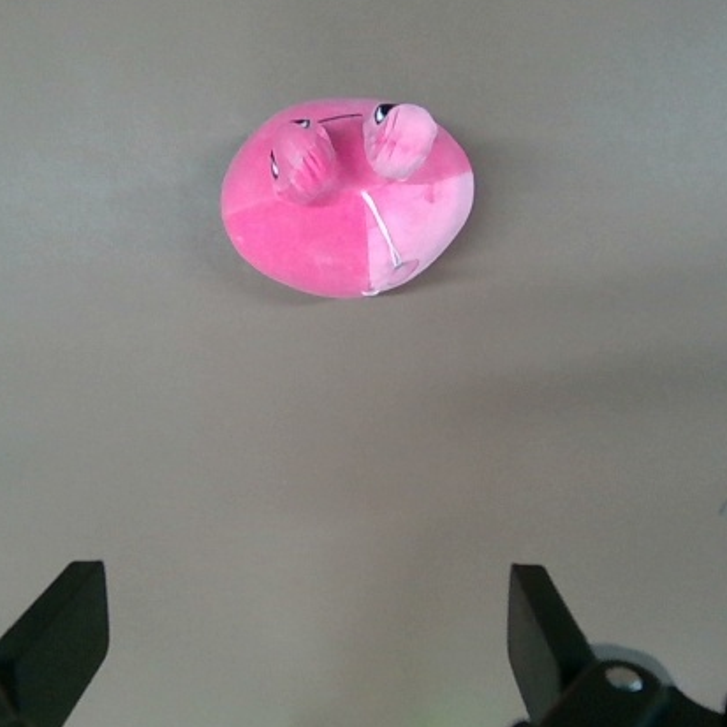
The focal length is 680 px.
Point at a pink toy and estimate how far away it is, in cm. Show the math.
Position in the image: (345, 208)
Edges: (220, 198), (474, 198)
Size in the image = 474 - 220 = 254 px
Actual size ≈ 18.7 cm
Distance = focal length × actual size / size in the image = 680 × 18.7 / 254 = 50.1 cm
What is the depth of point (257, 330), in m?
0.615
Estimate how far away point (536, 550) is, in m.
0.645
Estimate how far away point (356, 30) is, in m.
0.569
